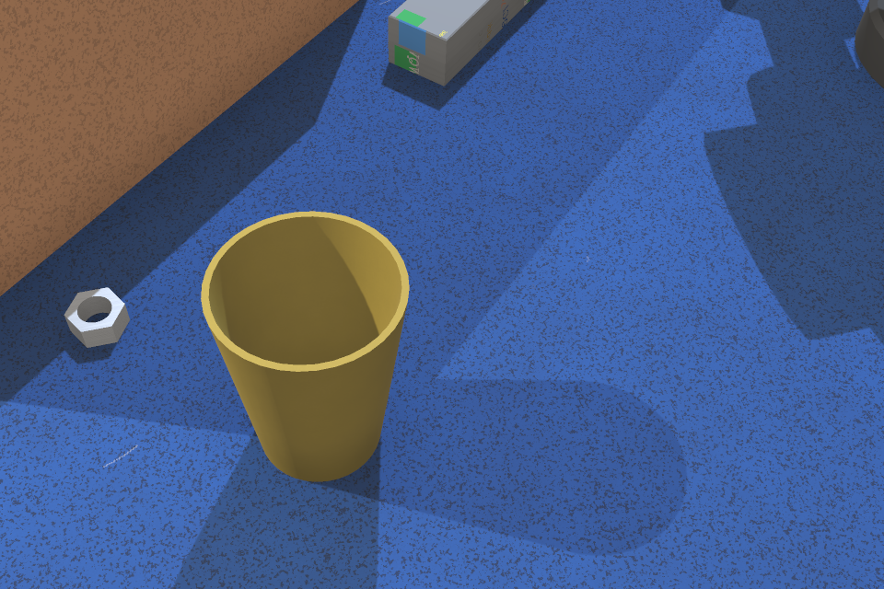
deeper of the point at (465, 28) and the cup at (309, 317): The point at (465, 28).
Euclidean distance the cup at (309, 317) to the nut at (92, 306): 0.128 m.
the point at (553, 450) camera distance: 0.494 m.
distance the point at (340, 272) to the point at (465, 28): 0.251 m.
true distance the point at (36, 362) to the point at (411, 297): 0.191 m.
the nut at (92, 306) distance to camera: 0.530 m.
